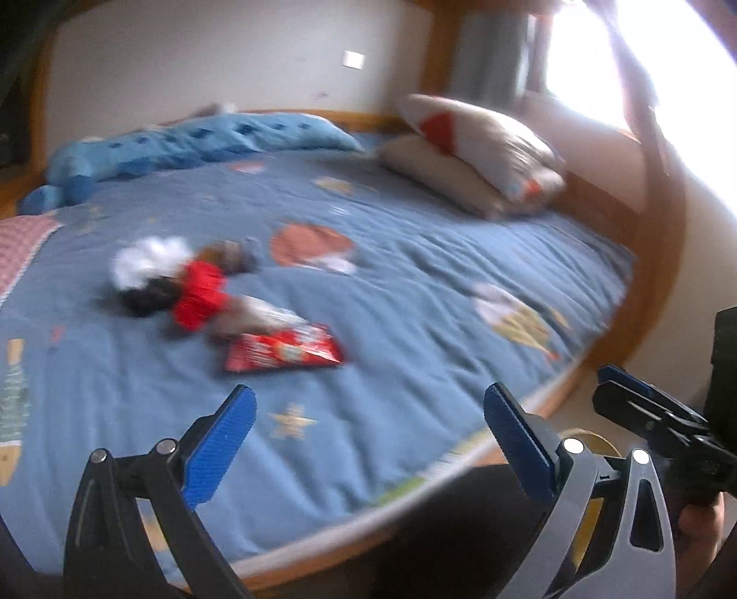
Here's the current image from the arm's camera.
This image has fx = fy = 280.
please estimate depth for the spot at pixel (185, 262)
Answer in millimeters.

The spot at pixel (185, 262) sits about 323 mm away.

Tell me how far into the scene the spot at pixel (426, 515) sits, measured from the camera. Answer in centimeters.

20.8 cm or so.

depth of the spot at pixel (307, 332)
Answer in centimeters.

Maybe 27.3 cm.

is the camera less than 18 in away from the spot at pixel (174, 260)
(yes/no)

yes

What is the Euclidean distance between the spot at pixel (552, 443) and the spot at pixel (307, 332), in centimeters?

Just about 23.8 cm.

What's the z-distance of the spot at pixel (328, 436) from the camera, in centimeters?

I'd say 22.3 cm.

